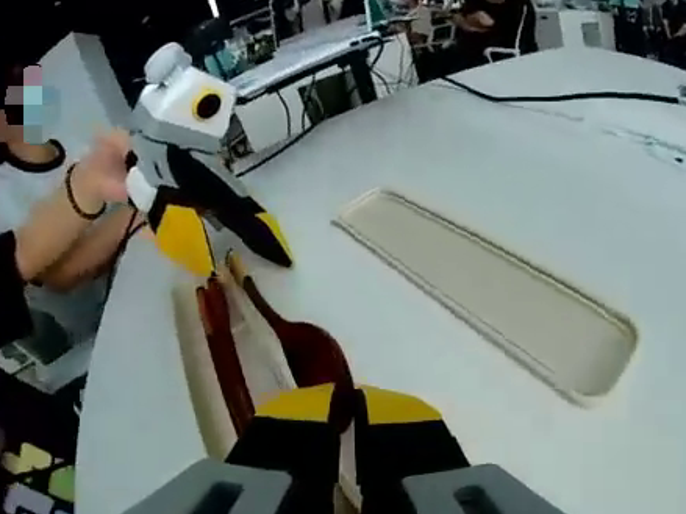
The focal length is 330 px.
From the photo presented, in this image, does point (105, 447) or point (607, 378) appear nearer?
point (607, 378)

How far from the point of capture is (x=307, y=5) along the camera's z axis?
50.9cm

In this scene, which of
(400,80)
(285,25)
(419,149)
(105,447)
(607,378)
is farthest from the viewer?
(400,80)

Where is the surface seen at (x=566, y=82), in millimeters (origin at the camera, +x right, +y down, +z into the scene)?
(371, -285, 395)

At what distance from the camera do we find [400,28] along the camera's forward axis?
1.582 metres

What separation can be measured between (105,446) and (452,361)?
0.238m

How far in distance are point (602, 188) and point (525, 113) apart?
0.621ft

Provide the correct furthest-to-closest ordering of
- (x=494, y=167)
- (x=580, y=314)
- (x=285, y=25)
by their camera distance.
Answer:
(x=285, y=25) → (x=494, y=167) → (x=580, y=314)

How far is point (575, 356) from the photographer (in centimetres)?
12.3

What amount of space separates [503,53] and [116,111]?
182.89 inches

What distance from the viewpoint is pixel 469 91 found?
442 mm

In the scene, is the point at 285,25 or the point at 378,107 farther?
the point at 285,25

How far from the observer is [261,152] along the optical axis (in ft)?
1.710

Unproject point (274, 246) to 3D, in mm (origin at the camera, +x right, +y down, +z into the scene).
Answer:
(-51, -8, 243)

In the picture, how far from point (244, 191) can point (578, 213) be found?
0.857ft

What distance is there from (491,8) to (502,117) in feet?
6.300

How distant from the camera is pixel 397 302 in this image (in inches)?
7.55

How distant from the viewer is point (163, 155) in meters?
0.212

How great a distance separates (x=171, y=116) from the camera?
207 mm

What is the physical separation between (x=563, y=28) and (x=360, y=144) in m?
3.065

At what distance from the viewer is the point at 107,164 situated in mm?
232

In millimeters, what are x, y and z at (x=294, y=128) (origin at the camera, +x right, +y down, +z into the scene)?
(-297, -773, 1873)

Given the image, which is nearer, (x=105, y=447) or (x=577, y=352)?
(x=577, y=352)
